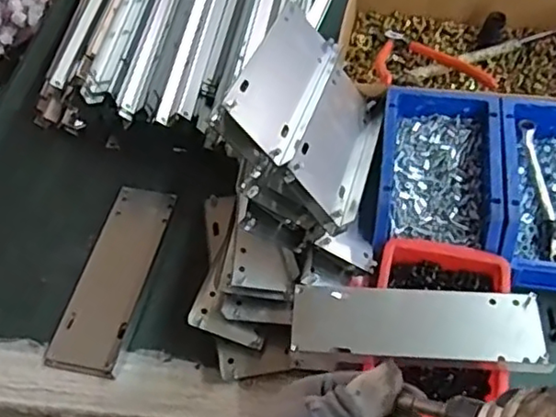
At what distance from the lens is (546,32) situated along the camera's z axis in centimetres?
68.1

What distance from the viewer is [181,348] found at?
1.680 ft

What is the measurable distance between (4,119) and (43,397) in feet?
1.039

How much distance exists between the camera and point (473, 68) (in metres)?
0.668

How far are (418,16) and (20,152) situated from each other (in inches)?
17.98

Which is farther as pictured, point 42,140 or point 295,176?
point 42,140

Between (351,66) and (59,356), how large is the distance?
0.415 m

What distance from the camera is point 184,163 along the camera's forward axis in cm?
62.7

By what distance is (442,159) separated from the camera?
0.570m

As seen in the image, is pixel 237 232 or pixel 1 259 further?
pixel 1 259

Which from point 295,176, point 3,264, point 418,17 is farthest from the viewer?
point 418,17

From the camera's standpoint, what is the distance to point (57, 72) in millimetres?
625

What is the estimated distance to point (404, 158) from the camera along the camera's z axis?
56.9 centimetres

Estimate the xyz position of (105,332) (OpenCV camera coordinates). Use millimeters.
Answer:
(-142, 102, 517)

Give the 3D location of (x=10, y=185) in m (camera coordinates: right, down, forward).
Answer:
(-0.262, -0.022, 0.618)

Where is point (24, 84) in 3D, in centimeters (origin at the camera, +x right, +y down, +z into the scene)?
(-27.8, -13.6, 69.1)

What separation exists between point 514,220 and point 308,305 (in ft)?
0.575

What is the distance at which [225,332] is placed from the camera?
0.506 meters

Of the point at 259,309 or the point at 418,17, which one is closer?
the point at 259,309

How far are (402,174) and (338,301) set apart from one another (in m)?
0.141

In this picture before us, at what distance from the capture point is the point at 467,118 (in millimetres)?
582

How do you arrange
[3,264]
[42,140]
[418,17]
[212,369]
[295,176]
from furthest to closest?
[418,17]
[42,140]
[3,264]
[212,369]
[295,176]

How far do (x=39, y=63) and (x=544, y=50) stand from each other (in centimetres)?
55.9
